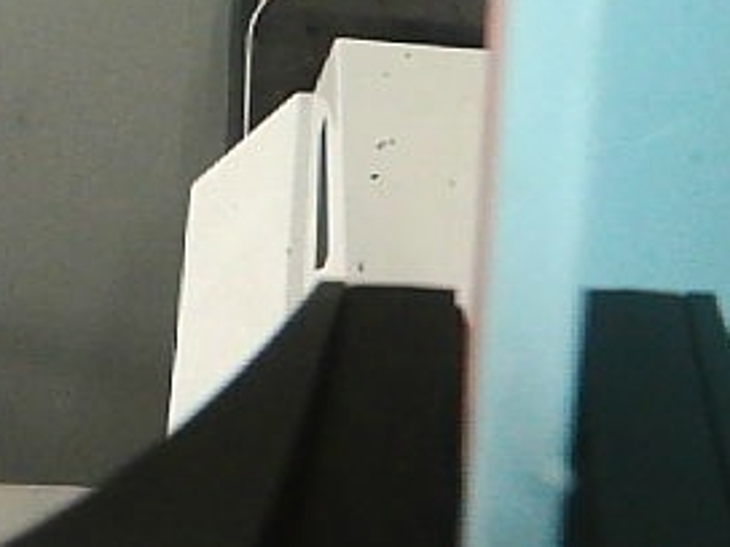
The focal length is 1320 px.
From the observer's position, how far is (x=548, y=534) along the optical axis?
3.55 inches

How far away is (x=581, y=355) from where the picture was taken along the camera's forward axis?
0.101 metres

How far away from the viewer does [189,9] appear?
3.403 feet

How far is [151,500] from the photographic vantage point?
8.7 centimetres

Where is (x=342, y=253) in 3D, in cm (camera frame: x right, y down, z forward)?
(-1.2, -1.1, 73.1)

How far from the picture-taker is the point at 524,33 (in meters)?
0.088

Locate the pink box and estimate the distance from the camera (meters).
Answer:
[508, 49], 0.089 meters

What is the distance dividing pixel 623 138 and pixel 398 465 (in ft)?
0.322

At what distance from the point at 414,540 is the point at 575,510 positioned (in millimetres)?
11

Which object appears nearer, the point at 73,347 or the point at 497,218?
the point at 497,218

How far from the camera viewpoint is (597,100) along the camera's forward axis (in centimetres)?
18.7

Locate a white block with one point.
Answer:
(344, 210)

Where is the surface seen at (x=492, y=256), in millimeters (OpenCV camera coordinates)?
(9, -1, 90)

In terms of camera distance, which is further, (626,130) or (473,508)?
(626,130)

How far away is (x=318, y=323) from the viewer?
0.373 ft

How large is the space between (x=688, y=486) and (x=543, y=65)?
0.030m

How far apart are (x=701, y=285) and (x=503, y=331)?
4.11 inches

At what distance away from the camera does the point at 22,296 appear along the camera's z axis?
111.4 centimetres

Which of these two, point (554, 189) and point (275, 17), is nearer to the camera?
point (554, 189)
